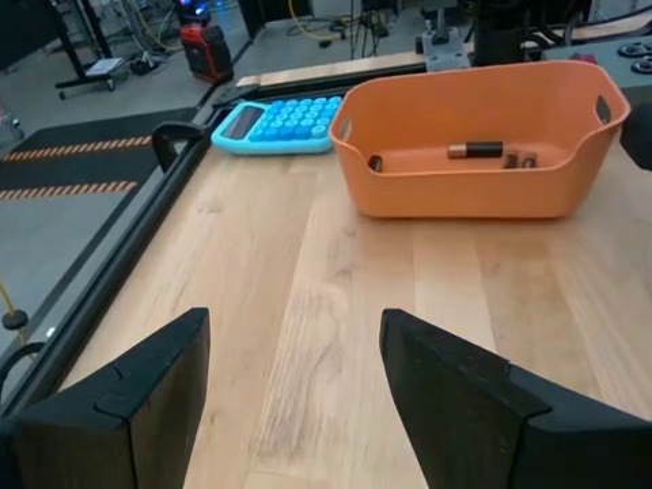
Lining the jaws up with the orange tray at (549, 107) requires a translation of 9.3 inches to the right and 1.6 inches up.
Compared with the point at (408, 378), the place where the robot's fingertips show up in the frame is higher.
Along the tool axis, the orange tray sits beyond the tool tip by 11.9 inches.
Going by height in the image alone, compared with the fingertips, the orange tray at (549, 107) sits higher.
